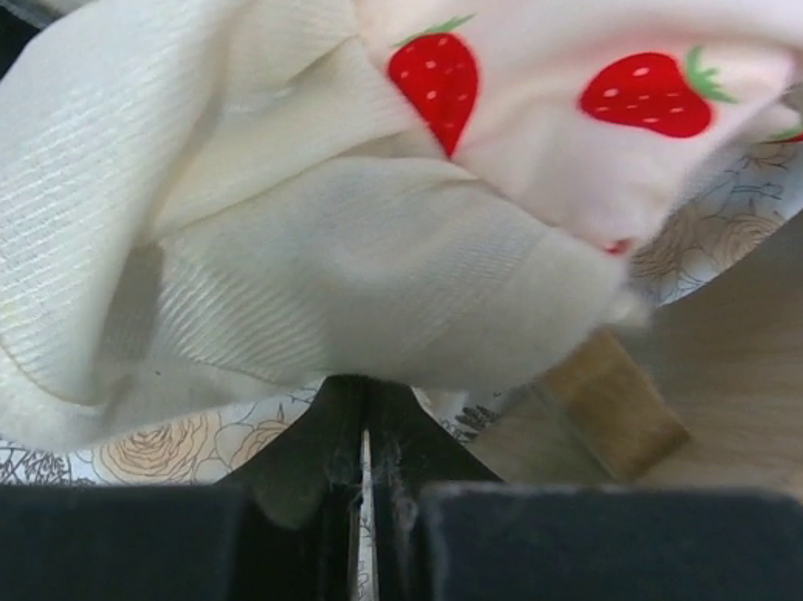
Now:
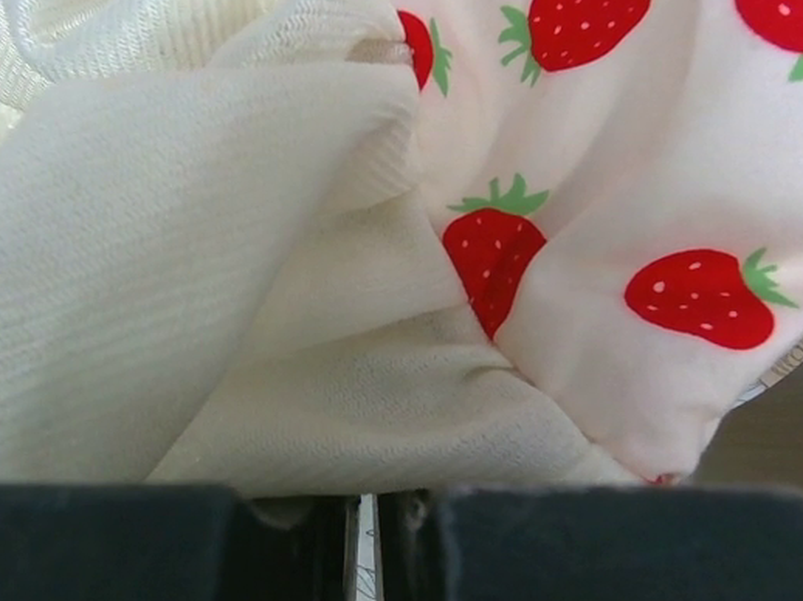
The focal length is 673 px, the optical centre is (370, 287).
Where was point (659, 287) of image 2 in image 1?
[609, 93]
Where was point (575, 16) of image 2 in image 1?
out of view
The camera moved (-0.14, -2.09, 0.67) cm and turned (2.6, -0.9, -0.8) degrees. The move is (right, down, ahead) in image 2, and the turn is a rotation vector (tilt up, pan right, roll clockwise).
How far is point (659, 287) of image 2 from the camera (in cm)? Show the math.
In image 1: (609, 93)
Lens distortion: small
Without the rotation = (609, 93) rotated by (-2.6, 0.9, 0.8) degrees = (621, 128)
Parallax in y = 128 - 287 = -159 px
Pixels from centre = 128 - 287 = -159 px
Depth = (focal length × move down - pixels from centre × move ahead) / parallax = (673 × (-2.09) - (-159) × 0.67) / (-159) = (-1406.57 - (-106.53)) / (-159) = -1300.04 / (-159) = 8.2 cm
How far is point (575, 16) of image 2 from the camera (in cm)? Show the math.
In image 1: out of view, so can't triangulate
Depth ≈ 8.8 cm
